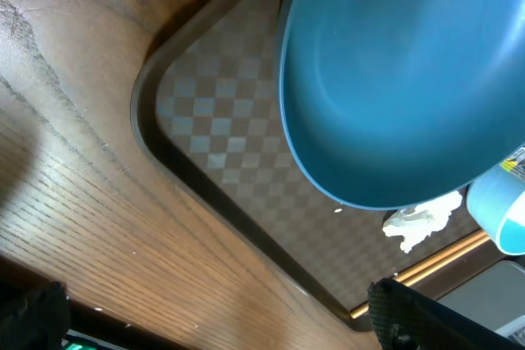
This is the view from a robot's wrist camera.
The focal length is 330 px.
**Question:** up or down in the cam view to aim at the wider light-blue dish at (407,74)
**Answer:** Up.

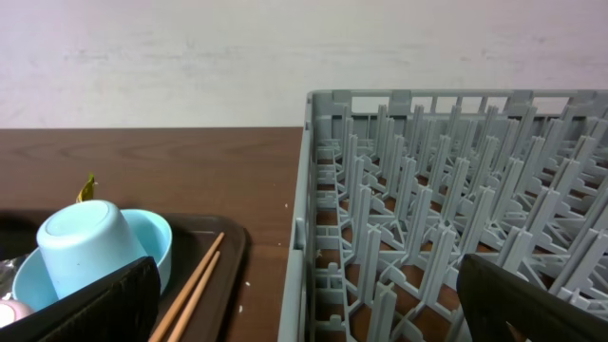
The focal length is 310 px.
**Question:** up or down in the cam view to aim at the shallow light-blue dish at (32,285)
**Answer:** Down.

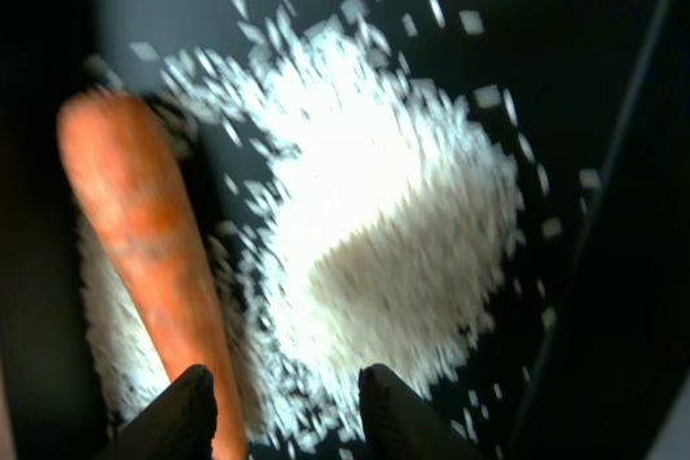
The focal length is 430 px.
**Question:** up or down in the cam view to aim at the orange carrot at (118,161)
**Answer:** Up.

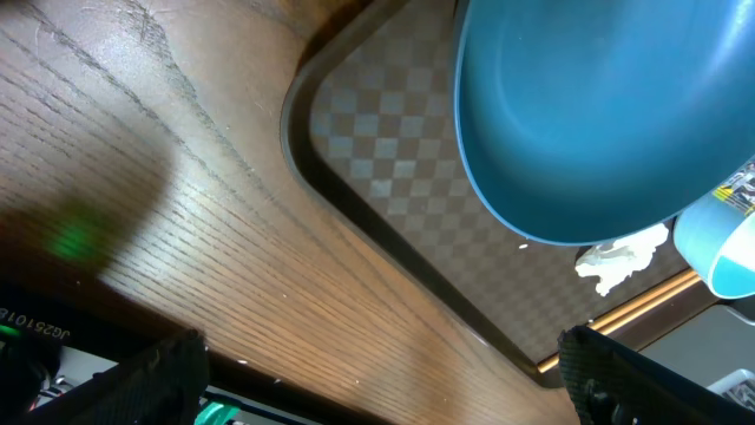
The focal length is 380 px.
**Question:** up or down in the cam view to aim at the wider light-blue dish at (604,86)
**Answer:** Up.

